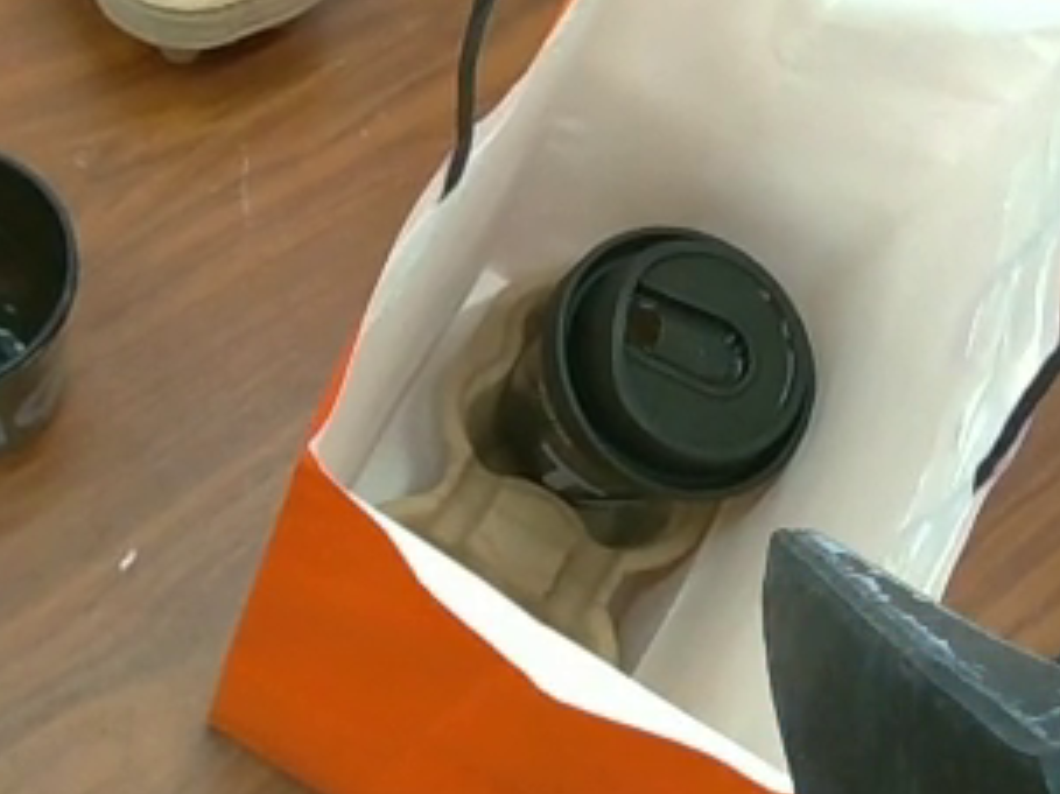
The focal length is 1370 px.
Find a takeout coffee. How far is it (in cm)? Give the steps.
Location: (662, 379)
Edge pixels: (531, 326), (800, 434)
Size in the image = √((800 − 531)² + (434 − 326)²) = 290 px
True size ≈ 8.8 cm
Depth = focal length × true size / size in the image = 1370 × 8.8 / 290 = 41.6 cm
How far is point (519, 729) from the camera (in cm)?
28.6
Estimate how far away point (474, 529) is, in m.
0.47
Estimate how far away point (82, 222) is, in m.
0.54
